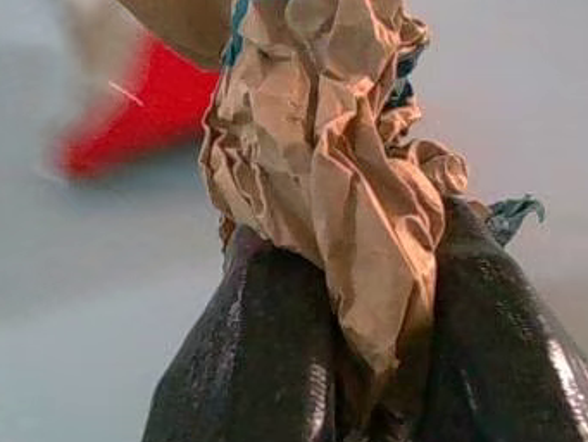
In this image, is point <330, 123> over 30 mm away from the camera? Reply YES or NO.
YES
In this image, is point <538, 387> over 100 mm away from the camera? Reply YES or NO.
NO
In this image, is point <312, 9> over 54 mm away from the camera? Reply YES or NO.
YES
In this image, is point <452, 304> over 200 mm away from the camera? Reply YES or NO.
NO
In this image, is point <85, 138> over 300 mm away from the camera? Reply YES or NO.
NO
